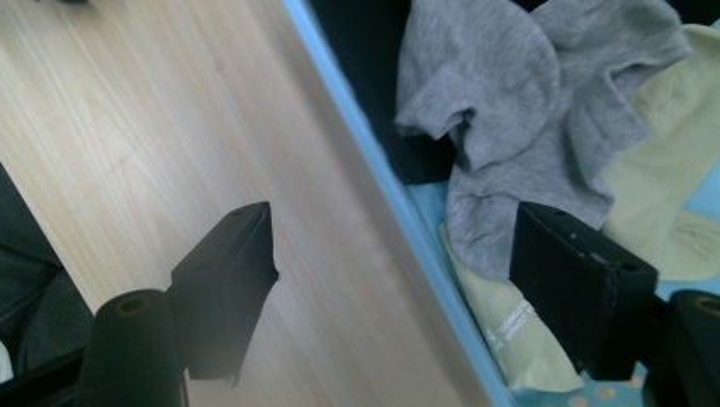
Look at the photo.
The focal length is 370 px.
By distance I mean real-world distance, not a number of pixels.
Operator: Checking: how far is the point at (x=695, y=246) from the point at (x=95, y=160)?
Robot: 33.8 centimeters
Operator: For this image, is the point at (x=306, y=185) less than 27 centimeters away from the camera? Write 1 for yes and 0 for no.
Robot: 1
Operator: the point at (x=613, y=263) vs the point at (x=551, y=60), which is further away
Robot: The point at (x=551, y=60)
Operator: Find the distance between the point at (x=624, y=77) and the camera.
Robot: 16.9 centimeters
